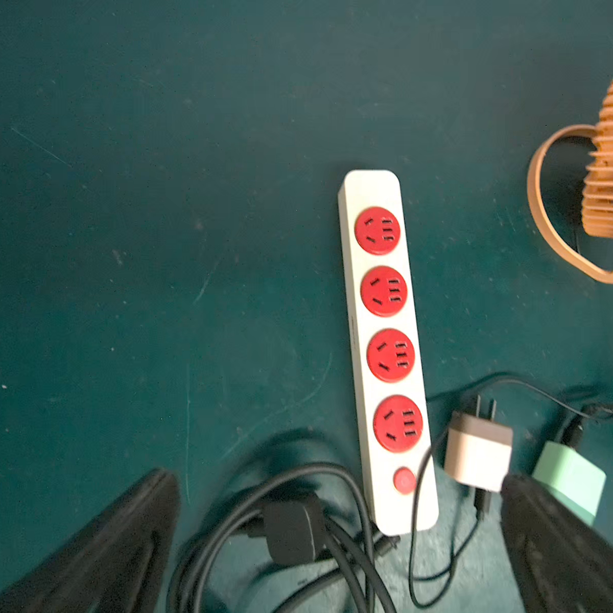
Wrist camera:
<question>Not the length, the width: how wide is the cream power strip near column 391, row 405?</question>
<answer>4.9 centimetres</answer>
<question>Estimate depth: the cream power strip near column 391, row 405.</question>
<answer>23.9 centimetres</answer>
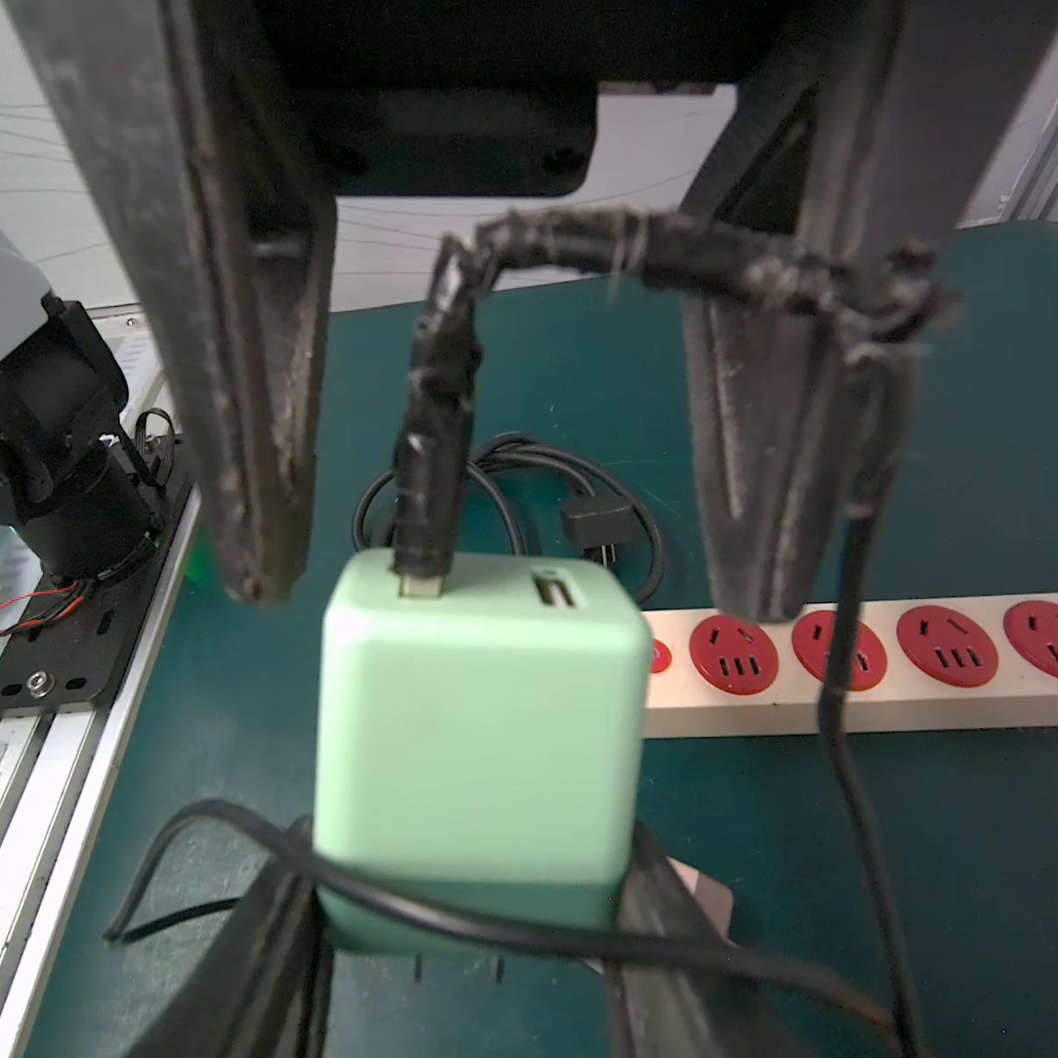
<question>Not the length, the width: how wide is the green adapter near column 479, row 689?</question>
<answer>4.1 centimetres</answer>
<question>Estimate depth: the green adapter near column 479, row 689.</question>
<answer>7.3 centimetres</answer>
